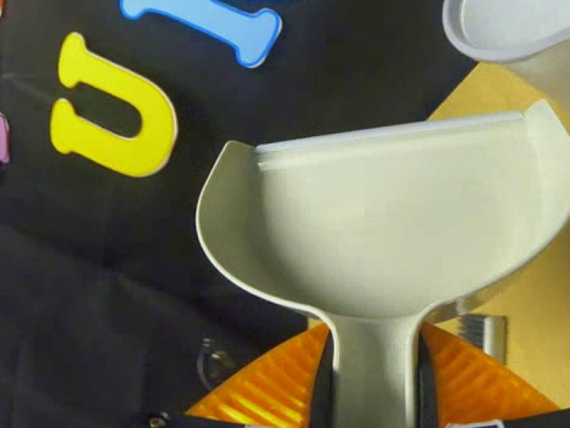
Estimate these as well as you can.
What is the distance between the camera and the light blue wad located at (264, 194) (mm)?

No light blue wad visible.

